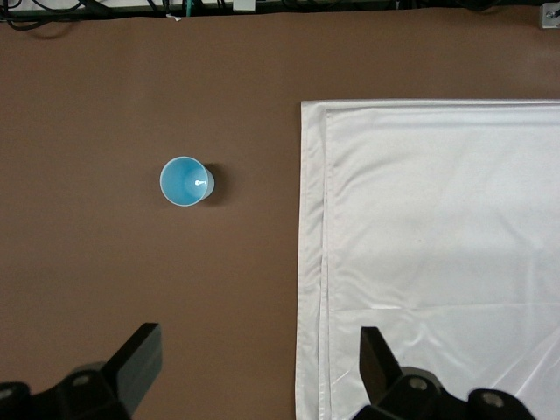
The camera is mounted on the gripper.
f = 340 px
1. Judge whether the spot at (261, 308) lies more than 40 centimeters away from the camera. Return a boolean.
True
2. Depth reading at the spot at (364, 276)? A rough figure will do.
Approximately 60 centimeters
3. Find which of the spot at (222, 357) and the spot at (117, 377) lies farther from the camera.
The spot at (222, 357)
4. What's the distance from my viewpoint to the spot at (367, 309)? A rough figure will do.
Approximately 60 centimeters
5. depth of the spot at (184, 345)
A rough figure will do.
Approximately 62 centimeters
6. What's the as-the-crow-flies distance from the spot at (222, 357) to the spot at (364, 276)? A rough figure will do.
Approximately 30 centimeters
7. Compute the norm of the vector from the spot at (367, 309) to the spot at (184, 345). A rough figure will do.
Approximately 34 centimeters
8. So how far away from us is the spot at (122, 280) in this picture? A rough figure will do.
Approximately 62 centimeters
